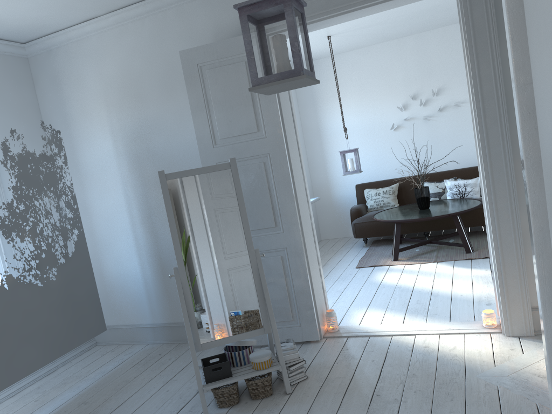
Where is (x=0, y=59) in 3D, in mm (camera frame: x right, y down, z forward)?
(-2334, -1329, 4054)

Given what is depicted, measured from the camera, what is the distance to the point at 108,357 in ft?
13.8

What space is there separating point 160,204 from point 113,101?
37.7 inches

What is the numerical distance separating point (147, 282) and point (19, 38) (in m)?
2.33

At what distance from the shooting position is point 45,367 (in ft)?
13.3

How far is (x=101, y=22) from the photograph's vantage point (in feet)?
12.7

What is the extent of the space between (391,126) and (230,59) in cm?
418

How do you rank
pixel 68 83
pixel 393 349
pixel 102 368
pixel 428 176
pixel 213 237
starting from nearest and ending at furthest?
1. pixel 213 237
2. pixel 393 349
3. pixel 102 368
4. pixel 68 83
5. pixel 428 176

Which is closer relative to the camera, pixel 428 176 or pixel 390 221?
pixel 390 221

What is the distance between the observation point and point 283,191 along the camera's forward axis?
139 inches

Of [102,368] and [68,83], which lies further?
[68,83]

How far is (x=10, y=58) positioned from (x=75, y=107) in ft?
2.21

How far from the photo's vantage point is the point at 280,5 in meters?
1.73

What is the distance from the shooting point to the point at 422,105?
687 cm

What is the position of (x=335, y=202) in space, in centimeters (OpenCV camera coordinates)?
(94, -20, 764)

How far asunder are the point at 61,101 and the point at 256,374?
118 inches

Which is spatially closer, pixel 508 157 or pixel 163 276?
pixel 508 157

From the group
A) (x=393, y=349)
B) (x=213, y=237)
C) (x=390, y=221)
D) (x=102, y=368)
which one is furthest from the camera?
(x=390, y=221)

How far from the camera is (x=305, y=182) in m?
3.83

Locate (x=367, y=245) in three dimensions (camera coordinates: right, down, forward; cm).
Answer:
(131, 42, 682)

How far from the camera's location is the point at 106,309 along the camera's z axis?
4.50m

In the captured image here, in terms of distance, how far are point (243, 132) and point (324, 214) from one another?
14.3 feet

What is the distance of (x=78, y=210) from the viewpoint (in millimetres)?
3949
